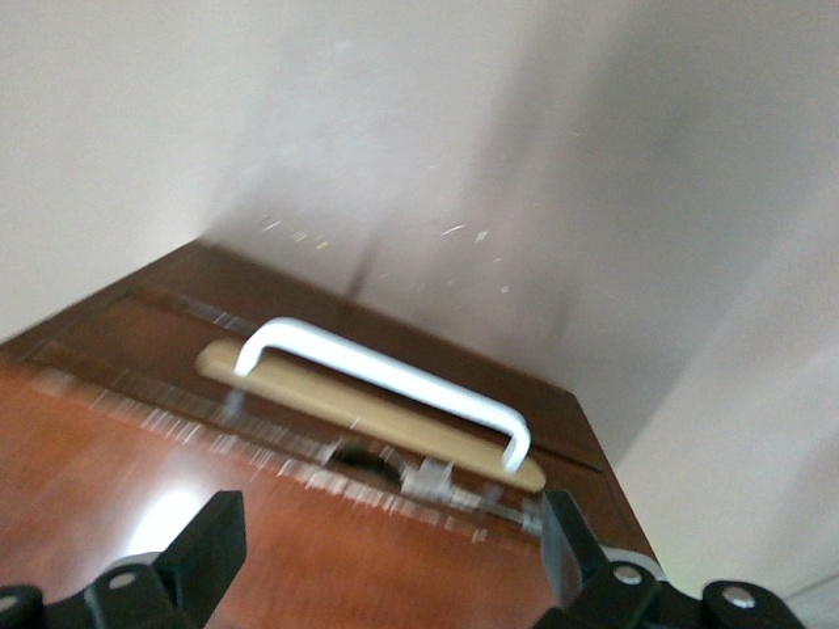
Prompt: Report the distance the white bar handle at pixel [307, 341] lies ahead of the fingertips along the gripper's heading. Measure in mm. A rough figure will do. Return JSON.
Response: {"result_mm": 103}

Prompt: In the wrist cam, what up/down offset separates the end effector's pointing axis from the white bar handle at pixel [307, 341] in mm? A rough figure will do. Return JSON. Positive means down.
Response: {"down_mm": -42}

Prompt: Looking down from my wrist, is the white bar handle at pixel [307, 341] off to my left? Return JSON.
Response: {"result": true}

